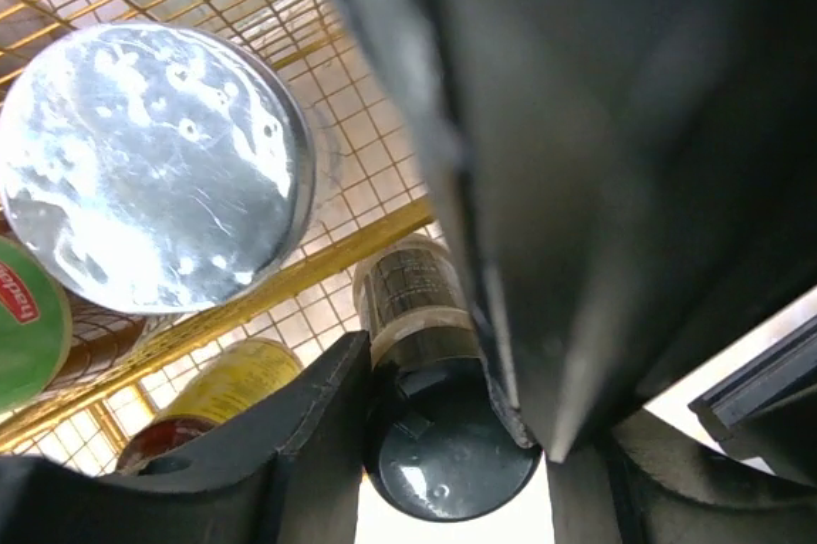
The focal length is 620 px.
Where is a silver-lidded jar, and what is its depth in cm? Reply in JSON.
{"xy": [155, 139], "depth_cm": 11.4}
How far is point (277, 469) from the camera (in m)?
0.071
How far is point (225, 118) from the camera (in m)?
0.115
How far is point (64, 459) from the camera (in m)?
0.306
